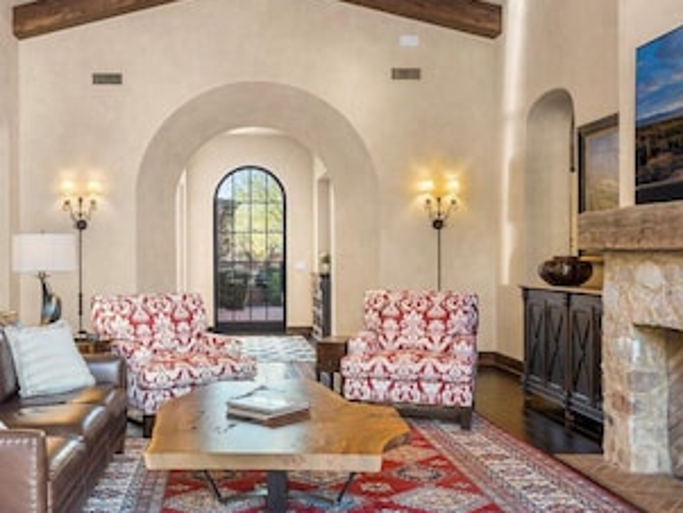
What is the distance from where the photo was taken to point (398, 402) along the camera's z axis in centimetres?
592

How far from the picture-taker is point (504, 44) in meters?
8.68

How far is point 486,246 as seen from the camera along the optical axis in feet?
29.9

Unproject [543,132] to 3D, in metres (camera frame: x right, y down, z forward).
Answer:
(1.93, -1.21, 8.22)

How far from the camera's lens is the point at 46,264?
243 inches

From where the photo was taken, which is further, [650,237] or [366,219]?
[366,219]

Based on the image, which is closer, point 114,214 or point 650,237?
point 650,237

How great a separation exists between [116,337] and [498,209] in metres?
4.76

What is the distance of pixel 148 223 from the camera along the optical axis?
29.9ft

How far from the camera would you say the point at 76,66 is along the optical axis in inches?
338

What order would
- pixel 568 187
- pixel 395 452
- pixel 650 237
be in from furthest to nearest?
1. pixel 568 187
2. pixel 395 452
3. pixel 650 237

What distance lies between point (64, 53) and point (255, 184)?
200 inches

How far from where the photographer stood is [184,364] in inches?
220

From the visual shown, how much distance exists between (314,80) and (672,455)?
5610 mm

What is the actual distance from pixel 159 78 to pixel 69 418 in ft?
18.8

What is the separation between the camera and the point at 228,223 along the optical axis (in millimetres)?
13235

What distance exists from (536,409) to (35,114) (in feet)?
19.3

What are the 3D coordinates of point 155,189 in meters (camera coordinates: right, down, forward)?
(-2.19, -0.79, 9.27)

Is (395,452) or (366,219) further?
(366,219)

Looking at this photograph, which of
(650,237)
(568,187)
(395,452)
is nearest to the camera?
(650,237)

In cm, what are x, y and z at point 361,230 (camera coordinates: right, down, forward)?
(21, -31, 961)

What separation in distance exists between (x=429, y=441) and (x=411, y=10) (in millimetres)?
5017

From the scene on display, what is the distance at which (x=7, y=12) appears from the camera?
790cm
